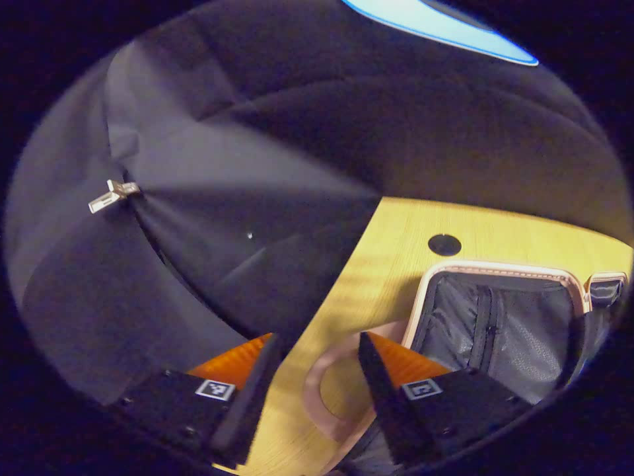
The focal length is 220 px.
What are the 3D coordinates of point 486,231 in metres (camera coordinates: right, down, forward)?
(0.293, -0.014, 0.285)

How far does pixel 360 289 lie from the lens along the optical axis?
27.7 centimetres

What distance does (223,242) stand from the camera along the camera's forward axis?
484mm

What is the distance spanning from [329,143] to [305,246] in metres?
0.252

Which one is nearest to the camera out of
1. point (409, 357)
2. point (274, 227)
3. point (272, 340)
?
point (409, 357)

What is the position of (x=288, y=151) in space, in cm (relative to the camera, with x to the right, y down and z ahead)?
(-5.5, -18.7, 37.3)

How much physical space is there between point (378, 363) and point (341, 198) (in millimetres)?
370

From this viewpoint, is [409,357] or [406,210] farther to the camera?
[406,210]

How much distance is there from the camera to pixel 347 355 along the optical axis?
0.200 metres

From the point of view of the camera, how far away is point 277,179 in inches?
15.69

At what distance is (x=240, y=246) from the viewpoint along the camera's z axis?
49.6cm

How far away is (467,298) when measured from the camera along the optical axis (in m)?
0.190

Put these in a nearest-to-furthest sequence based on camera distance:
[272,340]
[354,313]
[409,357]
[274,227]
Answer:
1. [409,357]
2. [272,340]
3. [354,313]
4. [274,227]

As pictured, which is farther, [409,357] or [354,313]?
[354,313]

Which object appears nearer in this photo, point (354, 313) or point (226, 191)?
point (354, 313)

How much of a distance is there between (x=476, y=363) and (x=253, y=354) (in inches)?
8.06

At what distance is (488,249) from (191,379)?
390 mm

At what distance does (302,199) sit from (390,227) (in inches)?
7.32

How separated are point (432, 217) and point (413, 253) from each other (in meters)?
0.102

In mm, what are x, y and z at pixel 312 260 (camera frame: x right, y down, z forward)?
(-11, 55, 452)

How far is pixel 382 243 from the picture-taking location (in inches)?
12.91

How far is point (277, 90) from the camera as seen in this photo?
27.2cm

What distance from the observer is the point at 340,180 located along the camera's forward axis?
40.6 centimetres
